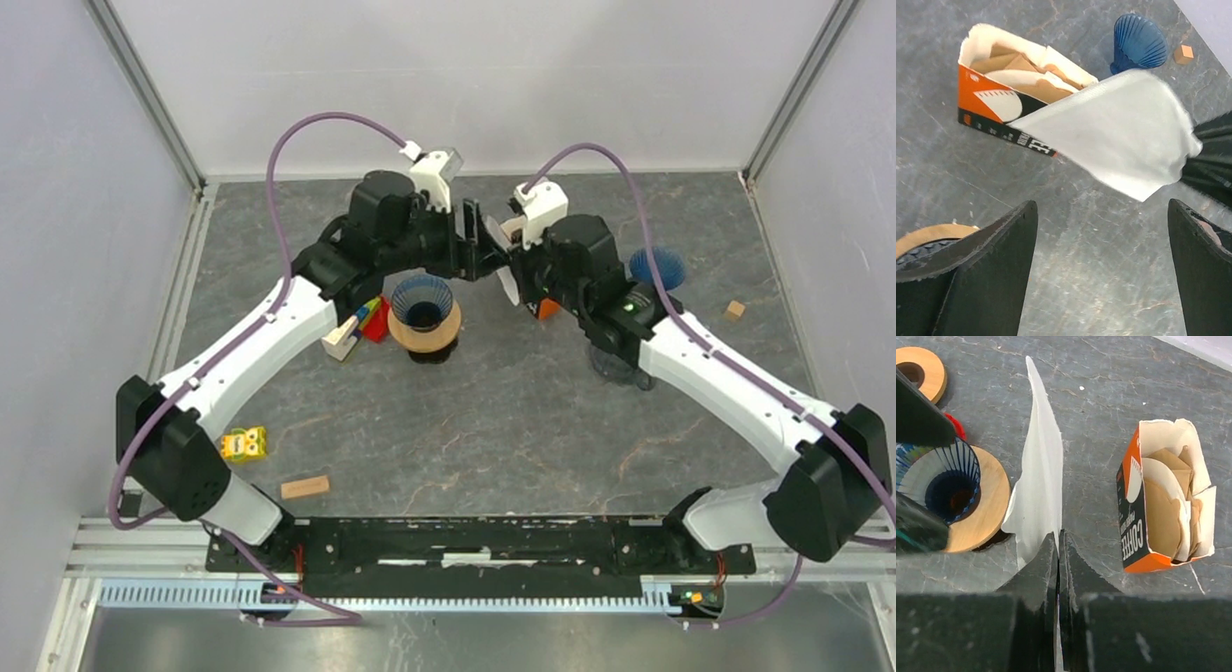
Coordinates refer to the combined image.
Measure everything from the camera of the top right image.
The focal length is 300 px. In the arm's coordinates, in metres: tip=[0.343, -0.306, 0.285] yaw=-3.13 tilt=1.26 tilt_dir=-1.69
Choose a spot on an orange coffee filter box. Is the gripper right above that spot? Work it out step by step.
Orange coffee filter box: at (1006, 106)
Where the gripper would land: (1022, 252)
Gap right in the picture: about -0.043 m
Gap up in the picture: about 0.145 m
Picture right, in the arm's axes = (cos(yaw), sin(yaw)) = (cos(-3.13), sin(-3.13)) = (-1.000, -0.012)
Picture up, in the arm's axes = (-sin(yaw), cos(yaw)) = (0.012, -1.000)
Move = gap right * picture right + gap up * picture up = -0.043 * (-1.000, -0.012) + 0.145 * (0.012, -1.000) = (0.045, -0.144) m
New position = tip + move = (0.343, -0.306) + (0.045, -0.144) = (0.388, -0.450) m
Length of the move = sqrt(0.045^2 + (-0.144)^2) = 0.151 m
Lined up (within 0.02 m)? 0.151 >= 0.02, so no
